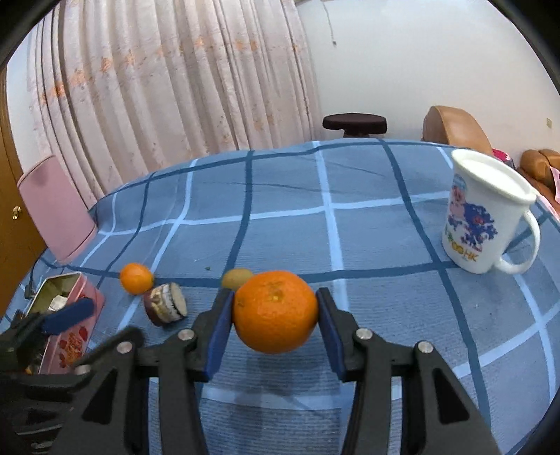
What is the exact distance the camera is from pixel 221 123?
1200mm

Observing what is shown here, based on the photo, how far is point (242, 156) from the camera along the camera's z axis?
0.32m

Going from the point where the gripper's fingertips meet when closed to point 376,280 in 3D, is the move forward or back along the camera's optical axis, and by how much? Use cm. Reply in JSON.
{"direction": "forward", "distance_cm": 3.5}

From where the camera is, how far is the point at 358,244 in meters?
0.20

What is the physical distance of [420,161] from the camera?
0.783 feet

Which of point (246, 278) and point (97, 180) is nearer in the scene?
point (246, 278)

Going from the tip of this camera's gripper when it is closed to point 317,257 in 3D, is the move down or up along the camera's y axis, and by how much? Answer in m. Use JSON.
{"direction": "up", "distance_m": 0.020}

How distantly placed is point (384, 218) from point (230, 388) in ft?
0.74

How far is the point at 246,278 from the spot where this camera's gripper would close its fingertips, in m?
0.05

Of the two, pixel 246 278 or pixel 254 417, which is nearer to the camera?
pixel 254 417

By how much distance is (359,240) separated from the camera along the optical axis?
8.04 inches

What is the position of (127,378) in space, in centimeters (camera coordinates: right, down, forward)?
(-4.9, 4.6, 4.8)

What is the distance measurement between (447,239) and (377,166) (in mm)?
139

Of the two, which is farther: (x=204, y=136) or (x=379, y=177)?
(x=204, y=136)

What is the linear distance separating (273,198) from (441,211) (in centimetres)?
22.5

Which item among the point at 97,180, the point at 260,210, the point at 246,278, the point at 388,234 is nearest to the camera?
the point at 246,278

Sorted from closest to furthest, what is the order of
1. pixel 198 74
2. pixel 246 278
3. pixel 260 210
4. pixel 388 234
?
pixel 246 278 → pixel 388 234 → pixel 260 210 → pixel 198 74

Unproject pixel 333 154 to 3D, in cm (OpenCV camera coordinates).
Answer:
(8.5, -12.0, 27.8)

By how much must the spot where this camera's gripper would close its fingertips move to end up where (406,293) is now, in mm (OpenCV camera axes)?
(108, 7, 19)

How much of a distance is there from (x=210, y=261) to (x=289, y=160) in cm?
18.0

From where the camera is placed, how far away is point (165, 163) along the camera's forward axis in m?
1.07

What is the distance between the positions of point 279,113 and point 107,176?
1.50 metres

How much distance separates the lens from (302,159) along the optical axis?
290mm

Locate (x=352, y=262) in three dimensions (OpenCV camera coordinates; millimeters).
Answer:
(72, 20, 185)

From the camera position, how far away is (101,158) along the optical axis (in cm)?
73.6

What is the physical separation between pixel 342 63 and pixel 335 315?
255.0 cm

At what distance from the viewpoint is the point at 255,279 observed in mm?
112
